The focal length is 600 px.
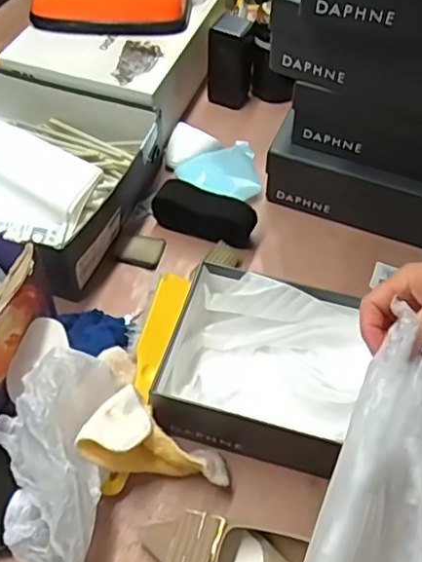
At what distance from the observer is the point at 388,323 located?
18.08 inches

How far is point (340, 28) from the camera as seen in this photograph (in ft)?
1.809

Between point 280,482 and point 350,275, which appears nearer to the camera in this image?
point 280,482

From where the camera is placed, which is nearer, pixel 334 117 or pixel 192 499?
pixel 192 499

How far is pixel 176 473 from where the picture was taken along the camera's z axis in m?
0.578

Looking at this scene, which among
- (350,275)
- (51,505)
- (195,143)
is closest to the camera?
(51,505)

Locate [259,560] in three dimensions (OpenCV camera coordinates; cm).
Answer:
(4.3, 24.2, 53.7)

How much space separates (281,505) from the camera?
0.583 metres

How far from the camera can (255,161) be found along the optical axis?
2.761 ft

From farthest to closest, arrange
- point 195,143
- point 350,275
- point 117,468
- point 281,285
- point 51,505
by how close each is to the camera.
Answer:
1. point 195,143
2. point 350,275
3. point 281,285
4. point 117,468
5. point 51,505

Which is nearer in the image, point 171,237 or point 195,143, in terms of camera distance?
point 171,237

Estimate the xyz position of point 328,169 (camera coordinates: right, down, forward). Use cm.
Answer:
(14.4, -13.5, 71.3)

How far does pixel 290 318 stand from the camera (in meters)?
0.621

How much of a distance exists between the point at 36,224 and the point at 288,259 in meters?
0.317

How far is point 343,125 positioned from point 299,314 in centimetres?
22.8

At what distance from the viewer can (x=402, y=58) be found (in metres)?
0.568

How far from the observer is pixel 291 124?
0.703m

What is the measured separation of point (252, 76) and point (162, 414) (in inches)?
21.48

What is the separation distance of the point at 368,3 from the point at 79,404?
1.489ft

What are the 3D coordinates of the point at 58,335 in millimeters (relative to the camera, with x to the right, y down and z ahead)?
(-149, 53, 608)

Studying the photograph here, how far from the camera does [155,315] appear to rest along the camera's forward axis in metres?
0.641

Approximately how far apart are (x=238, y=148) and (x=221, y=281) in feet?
0.924

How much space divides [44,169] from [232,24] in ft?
1.056
